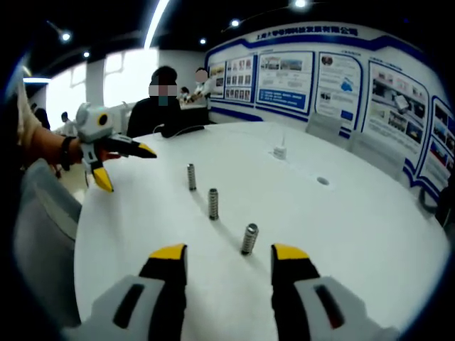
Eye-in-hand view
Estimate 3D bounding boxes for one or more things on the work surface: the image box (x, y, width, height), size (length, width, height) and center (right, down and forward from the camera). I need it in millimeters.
silver metal spring: [241, 223, 18, 32], [14, 8, 57], [26, 89, 169] mm
silver metal spring: [208, 188, 11, 32], [14, 11, 56], [-21, 55, 226] mm

